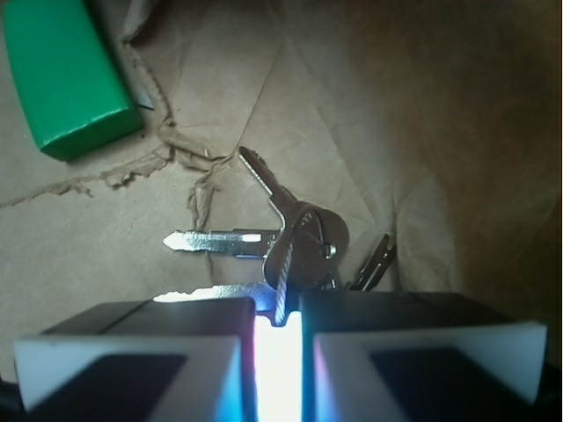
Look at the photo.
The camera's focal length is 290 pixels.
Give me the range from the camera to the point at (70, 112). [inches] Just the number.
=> 3.1
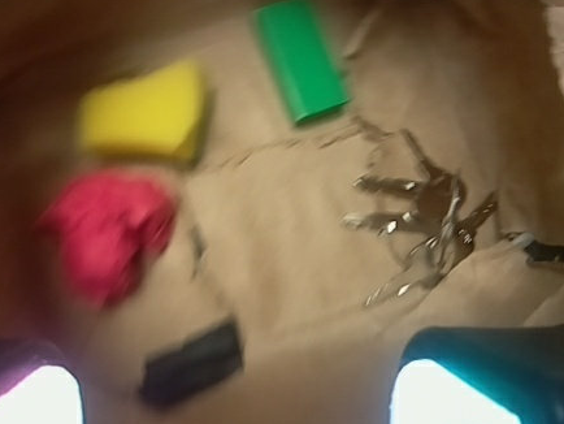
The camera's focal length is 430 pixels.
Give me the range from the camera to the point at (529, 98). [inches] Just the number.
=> 8.5
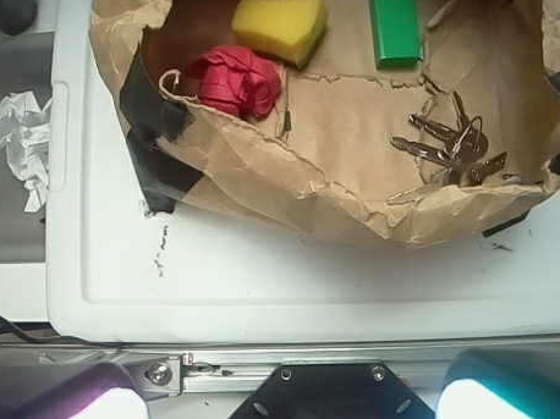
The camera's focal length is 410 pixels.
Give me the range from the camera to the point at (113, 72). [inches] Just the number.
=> 7.3
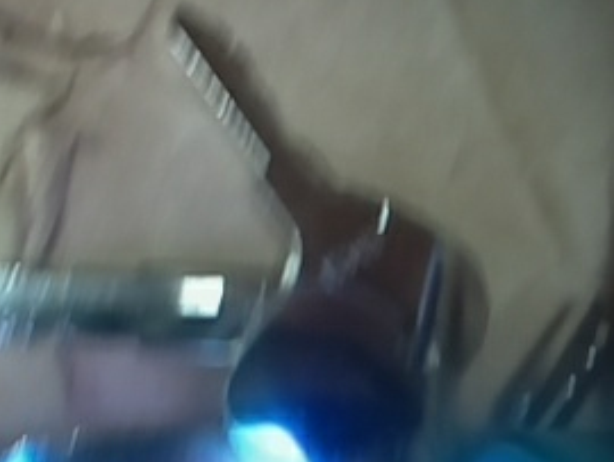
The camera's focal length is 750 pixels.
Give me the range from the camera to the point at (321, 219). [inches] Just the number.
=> 3.3
